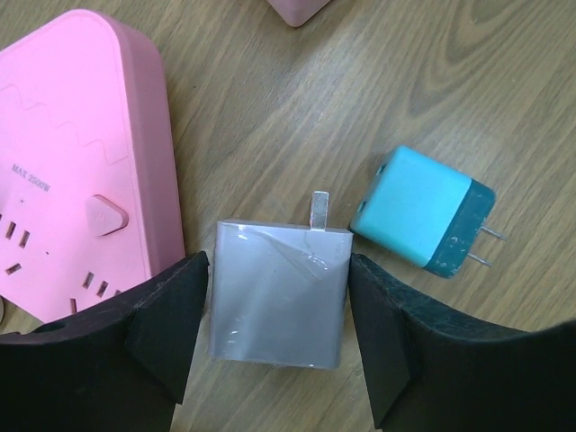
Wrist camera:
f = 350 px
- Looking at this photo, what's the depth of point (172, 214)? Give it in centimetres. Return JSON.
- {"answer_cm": 14.8}
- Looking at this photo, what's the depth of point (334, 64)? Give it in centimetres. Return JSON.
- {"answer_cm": 16.1}
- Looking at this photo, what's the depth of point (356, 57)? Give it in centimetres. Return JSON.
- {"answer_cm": 16.1}
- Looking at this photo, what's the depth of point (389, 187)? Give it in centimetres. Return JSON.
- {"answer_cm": 14.0}
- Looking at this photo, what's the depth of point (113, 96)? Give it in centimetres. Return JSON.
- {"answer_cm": 12.3}
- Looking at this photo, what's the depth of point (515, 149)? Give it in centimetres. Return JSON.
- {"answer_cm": 16.1}
